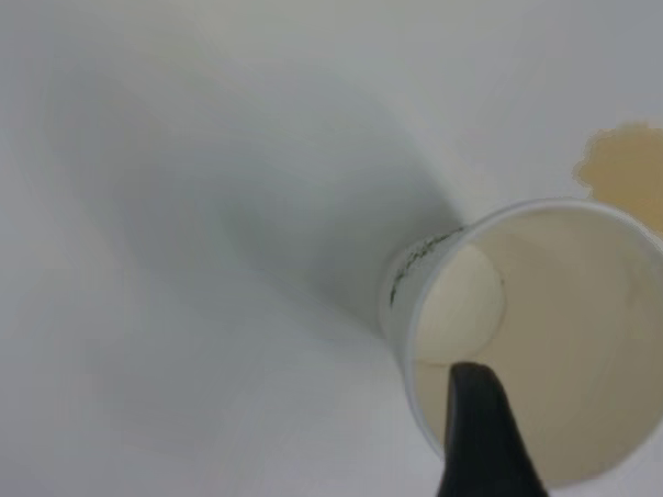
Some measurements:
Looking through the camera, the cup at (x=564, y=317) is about 0.265 m away.
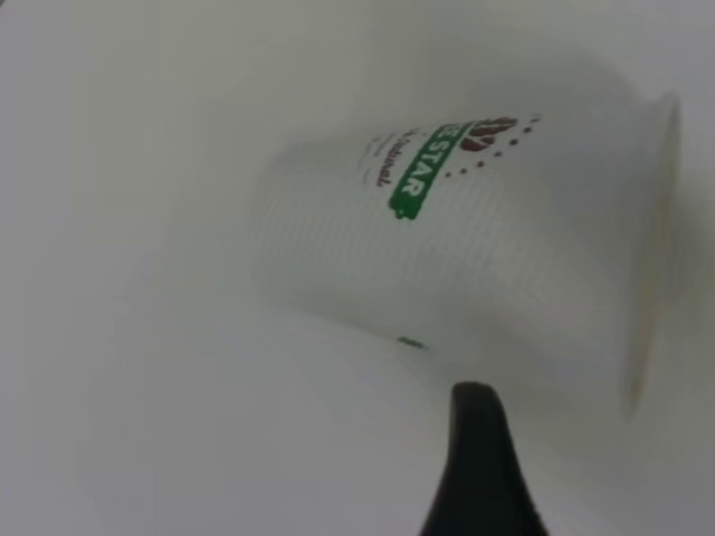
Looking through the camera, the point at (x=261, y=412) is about 0.307 m away.
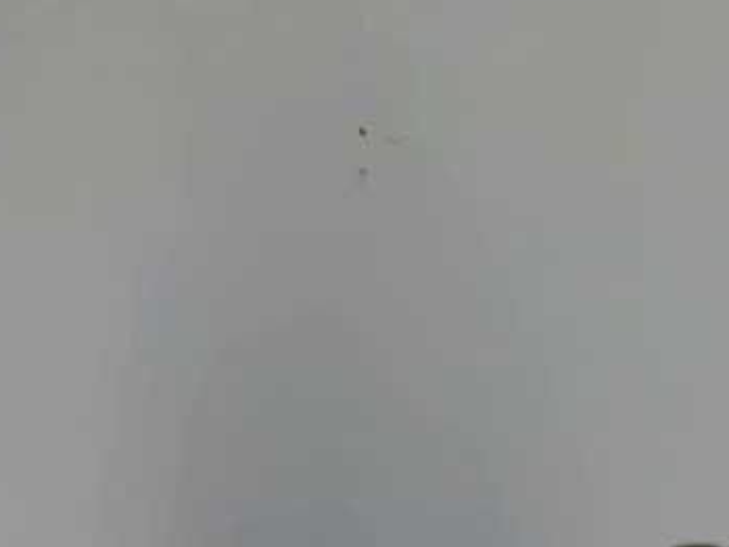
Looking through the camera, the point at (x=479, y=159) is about 0.558 m away.
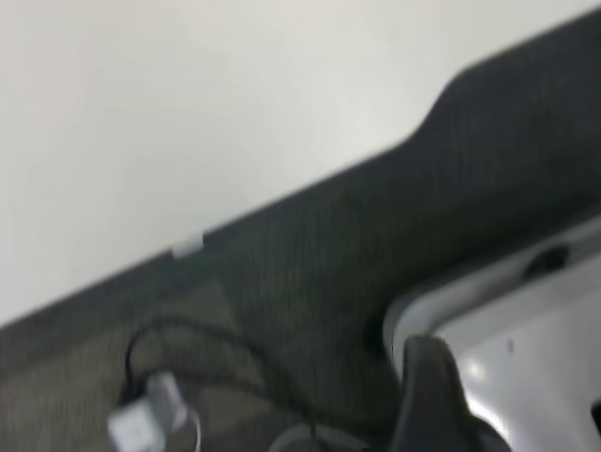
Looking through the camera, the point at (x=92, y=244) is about 0.415 m away.
